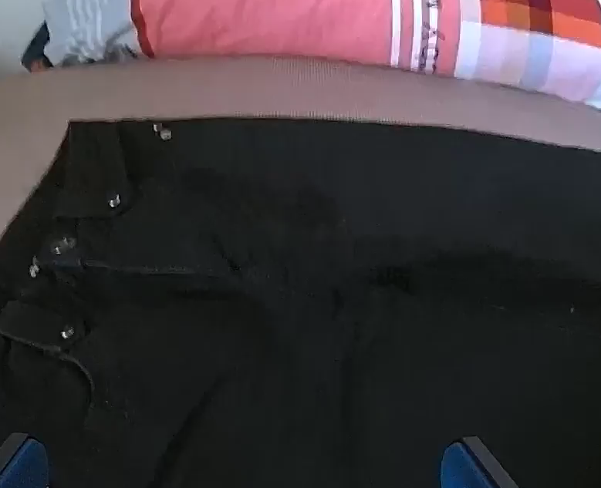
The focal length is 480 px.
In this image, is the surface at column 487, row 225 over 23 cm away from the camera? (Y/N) Y
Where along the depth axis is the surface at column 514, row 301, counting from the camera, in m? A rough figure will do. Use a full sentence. The z-distance from the camera to the surface at column 514, row 301 is 0.30 m.
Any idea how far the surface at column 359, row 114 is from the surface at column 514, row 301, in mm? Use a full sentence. The real-world distance between the surface at column 359, row 114 and the surface at column 514, row 301 is approximately 244 mm.
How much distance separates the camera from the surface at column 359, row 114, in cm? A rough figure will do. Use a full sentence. The surface at column 359, row 114 has a depth from the camera of 46 cm.
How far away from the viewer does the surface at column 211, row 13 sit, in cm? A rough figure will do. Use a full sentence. The surface at column 211, row 13 lies at roughly 51 cm from the camera.
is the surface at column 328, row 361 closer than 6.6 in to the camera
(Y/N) N
